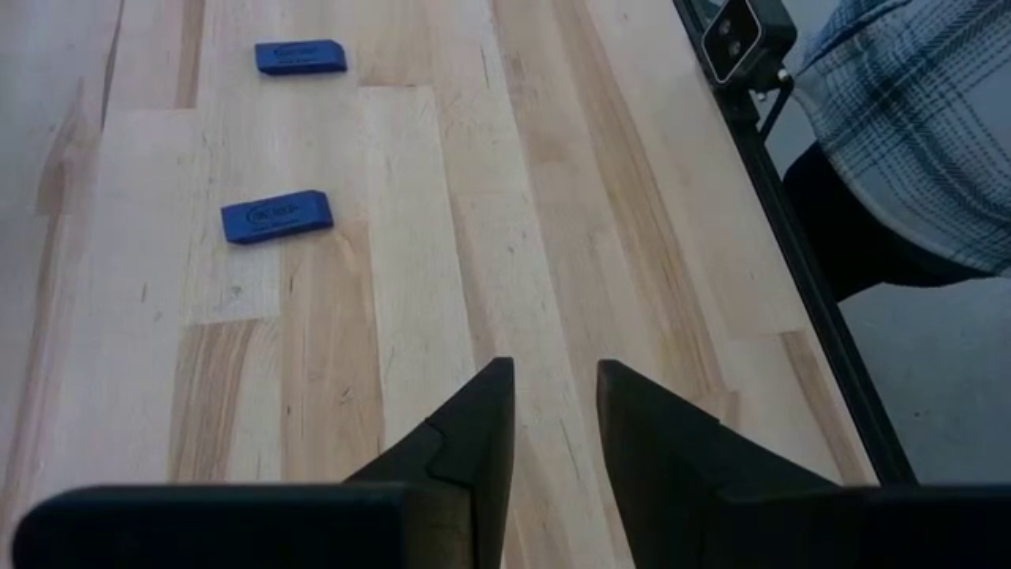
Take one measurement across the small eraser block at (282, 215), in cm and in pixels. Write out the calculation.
Physical size ≈ 4.9 cm
Opposite edges: (225, 227), (329, 207)
Size in the image = √((329 - 225)² + (227 - 207)²) = 106 px
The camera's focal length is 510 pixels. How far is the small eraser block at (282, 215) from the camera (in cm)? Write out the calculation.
Distance = focal length · physical size / size in the image = 510 · 4.9 / 106 = 23.6 cm
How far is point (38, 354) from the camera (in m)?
0.212
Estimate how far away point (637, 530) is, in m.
0.082
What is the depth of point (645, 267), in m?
0.276
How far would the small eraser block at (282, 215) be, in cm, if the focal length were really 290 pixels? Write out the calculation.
Distance = focal length · physical size / size in the image = 290 · 4.9 / 106 = 13.4 cm
